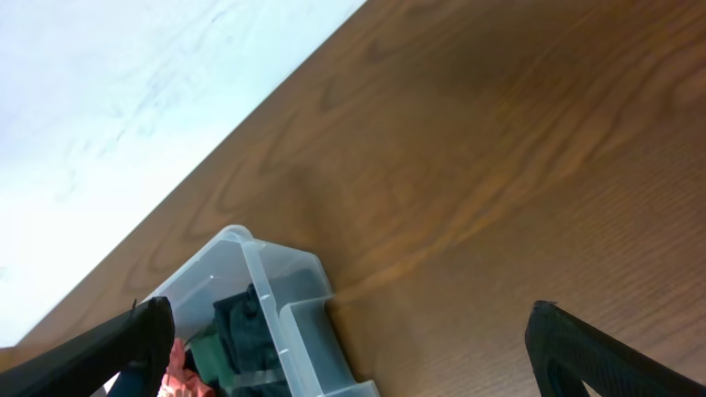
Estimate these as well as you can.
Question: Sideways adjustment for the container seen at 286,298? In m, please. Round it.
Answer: left: 0.07 metres

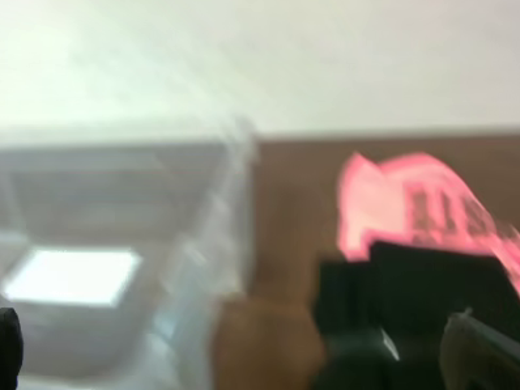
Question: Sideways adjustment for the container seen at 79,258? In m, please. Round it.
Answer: left: 0.17 metres

